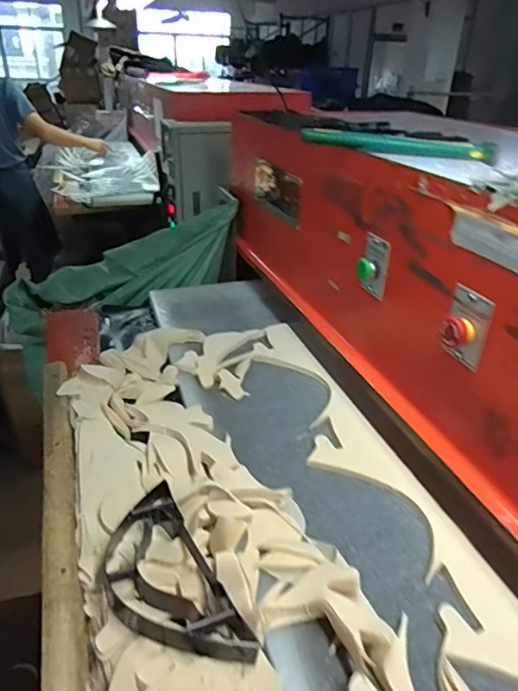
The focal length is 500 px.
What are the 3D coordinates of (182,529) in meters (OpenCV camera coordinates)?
(-0.099, 0.236, 0.647)

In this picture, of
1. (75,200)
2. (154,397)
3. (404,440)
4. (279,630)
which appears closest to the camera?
(279,630)

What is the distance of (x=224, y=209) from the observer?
132.0 cm

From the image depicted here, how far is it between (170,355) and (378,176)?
549mm

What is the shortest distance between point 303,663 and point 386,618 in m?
0.108

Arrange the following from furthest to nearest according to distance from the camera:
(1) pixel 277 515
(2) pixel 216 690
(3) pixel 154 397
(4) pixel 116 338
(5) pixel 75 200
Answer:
(5) pixel 75 200
(4) pixel 116 338
(3) pixel 154 397
(1) pixel 277 515
(2) pixel 216 690

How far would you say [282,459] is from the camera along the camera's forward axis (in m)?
0.774

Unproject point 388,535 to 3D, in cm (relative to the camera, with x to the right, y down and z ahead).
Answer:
(17.0, 24.9, 65.7)

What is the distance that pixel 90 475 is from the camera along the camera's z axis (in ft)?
2.418

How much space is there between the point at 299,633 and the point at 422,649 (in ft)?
0.427

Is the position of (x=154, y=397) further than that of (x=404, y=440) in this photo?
Yes

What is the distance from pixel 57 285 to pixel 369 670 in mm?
1224

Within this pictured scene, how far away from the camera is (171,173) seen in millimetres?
1837

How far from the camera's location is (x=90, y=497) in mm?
698

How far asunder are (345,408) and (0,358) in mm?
1616

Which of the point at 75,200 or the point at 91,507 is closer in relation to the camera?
the point at 91,507

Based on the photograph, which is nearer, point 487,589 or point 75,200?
point 487,589

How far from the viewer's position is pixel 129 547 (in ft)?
2.091

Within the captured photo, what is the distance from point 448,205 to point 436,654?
0.498 metres

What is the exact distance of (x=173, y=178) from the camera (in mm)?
1823

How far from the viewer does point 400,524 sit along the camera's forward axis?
66.8cm

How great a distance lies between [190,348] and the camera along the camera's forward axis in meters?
1.048

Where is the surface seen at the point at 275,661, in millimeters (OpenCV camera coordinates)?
(17, 325, 519)
